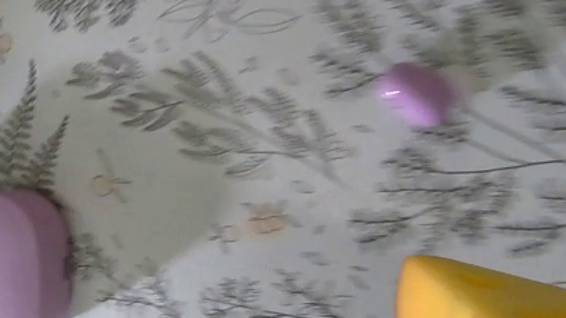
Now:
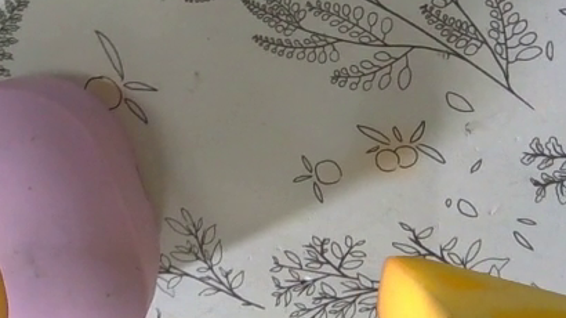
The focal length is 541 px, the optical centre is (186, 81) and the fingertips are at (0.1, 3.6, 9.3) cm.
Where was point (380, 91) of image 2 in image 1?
[254, 181]
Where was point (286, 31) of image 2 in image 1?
[197, 145]
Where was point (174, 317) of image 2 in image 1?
out of view
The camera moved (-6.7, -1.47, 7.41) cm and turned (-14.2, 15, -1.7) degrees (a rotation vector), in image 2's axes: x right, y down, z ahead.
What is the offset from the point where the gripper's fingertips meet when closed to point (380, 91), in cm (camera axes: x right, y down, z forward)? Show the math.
Same point in image 1: (254, 181)
Lens distortion: small
With the camera's turn undone = (254, 181) rotated by (14.2, -15, 1.7) degrees = (110, 45)
Disparity in x = 110 - 380 = -270 px
Pixels from centre = 110 - 186 = -76 px
Depth = (focal length * move right - pixels from centre * move ahead) / disparity = (541 * (-6.7) - (-76) * 7.41) / (-270) = (-3624.7 - (-563.16)) / (-270) = -3061.54 / (-270) = 11.3 cm
Right of the camera = (x - centre x) * depth / focal length = (380 - 186) * 11.3 / 541 = 4.1 cm
Down from the camera = (y - centre y) * depth / focal length = (91 - 81) * 11.3 / 541 = 0.2 cm
From the fingertips = (right, down, depth) - fingertips = (4.1, 0.2, 11.3) - (0.1, 3.6, 9.3) = (4.0, -3.4, 2.0) cm
Between the fingers? no
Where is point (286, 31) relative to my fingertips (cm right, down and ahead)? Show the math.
Same point in image 1: (197, 145)
Lens distortion: small
With the camera's turn undone = (197, 145) rotated by (14.2, -15, 1.7) degrees = (52, 7)
Disparity in x = 52 - 286 = -234 px
Pixels from centre = 52 - 186 = -134 px
Depth = (focal length * move right - pixels from centre * move ahead) / disparity = (541 * (-6.7) - (-134) * 7.41) / (-234) = (-3624.7 - (-992.94)) / (-234) = -2631.76 / (-234) = 11.2 cm
Right of the camera = (x - centre x) * depth / focal length = (286 - 186) * 11.2 / 541 = 2.1 cm
Down from the camera = (y - centre y) * depth / focal length = (31 - 81) * 11.2 / 541 = -1.0 cm
From the fingertips = (right, down, depth) - fingertips = (2.1, -1.0, 11.2) - (0.1, 3.6, 9.3) = (2.0, -4.6, 1.9) cm
Between the fingers? no
